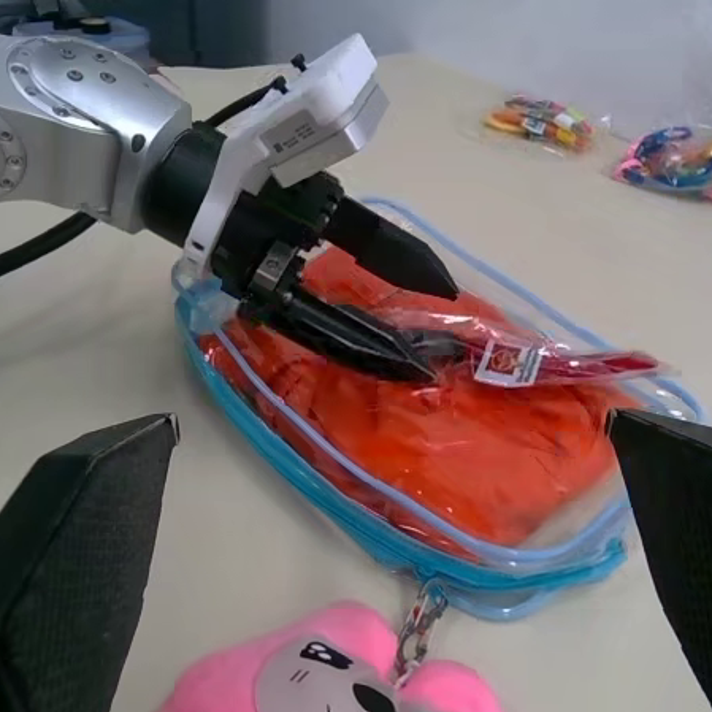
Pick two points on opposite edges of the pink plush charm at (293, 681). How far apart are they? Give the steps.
Actual span ≈ 9.7 cm
Edge pixels: (178, 681), (484, 681)
Span in pixels = 484 - 178 = 306 px
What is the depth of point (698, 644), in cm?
7.6
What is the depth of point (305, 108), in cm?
20.9
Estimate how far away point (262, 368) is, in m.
0.300
